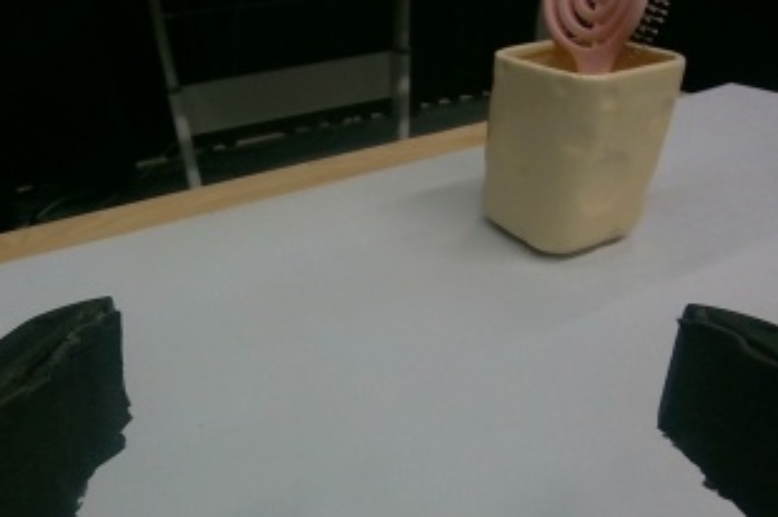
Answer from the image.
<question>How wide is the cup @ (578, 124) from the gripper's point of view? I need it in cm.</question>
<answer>9.7 centimeters.</answer>
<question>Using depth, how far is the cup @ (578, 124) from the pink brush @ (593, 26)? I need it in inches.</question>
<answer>3.0 inches.</answer>
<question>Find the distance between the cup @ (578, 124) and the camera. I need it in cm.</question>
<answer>28.3 centimeters.</answer>
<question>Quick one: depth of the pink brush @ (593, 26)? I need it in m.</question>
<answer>0.314 meters.</answer>
